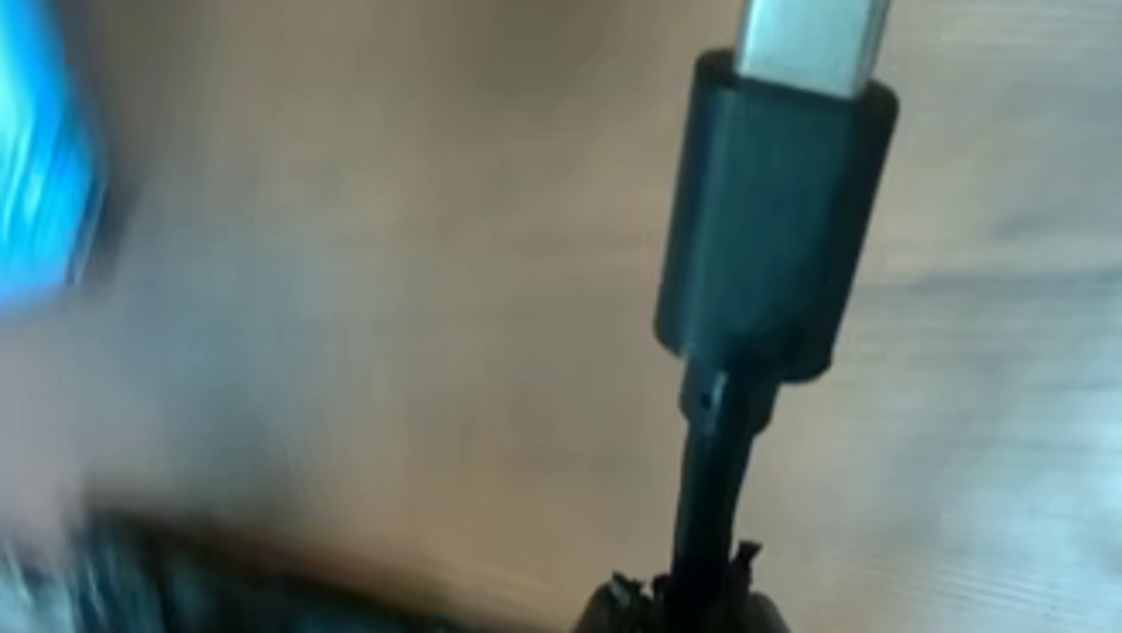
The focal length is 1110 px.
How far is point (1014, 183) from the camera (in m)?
0.30
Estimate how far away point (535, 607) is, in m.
0.46
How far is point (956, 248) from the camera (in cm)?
31.9
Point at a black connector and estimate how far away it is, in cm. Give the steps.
Pixel: (795, 111)
Edge pixels: (667, 257), (850, 287)
Size in pixels = sqrt((850 - 667)^2 + (287 - 257)^2) = 185 px
Real size: about 1.4 cm
Depth = focal length * real size / size in pixels = 1110 * 1.4 / 185 = 8.4 cm
